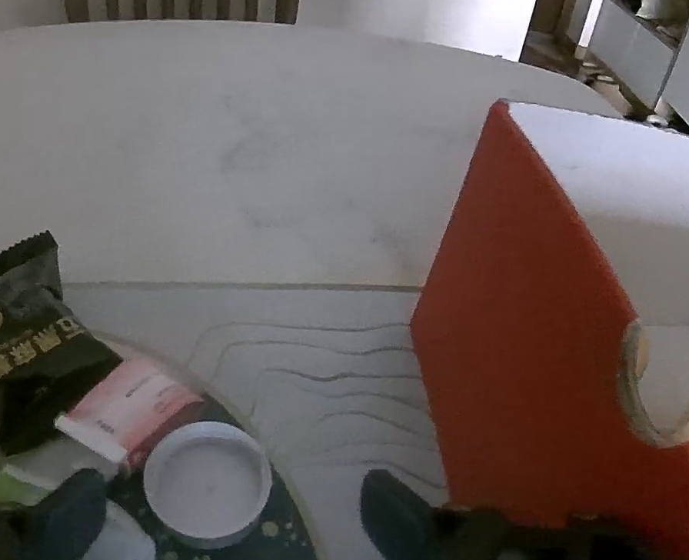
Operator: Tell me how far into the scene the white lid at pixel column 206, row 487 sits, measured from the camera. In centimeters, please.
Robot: It's roughly 16.5 centimeters from the lens.
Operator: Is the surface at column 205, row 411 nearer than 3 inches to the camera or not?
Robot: No.
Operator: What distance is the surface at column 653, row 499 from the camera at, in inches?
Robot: Roughly 3.8 inches.
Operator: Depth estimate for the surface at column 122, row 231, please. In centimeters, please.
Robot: 25.1 centimeters or so.
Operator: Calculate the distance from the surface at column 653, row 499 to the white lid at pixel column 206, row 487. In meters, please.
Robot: Estimated: 0.128 meters.
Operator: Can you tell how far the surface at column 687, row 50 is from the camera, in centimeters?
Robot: Roughly 190.7 centimeters from the viewpoint.
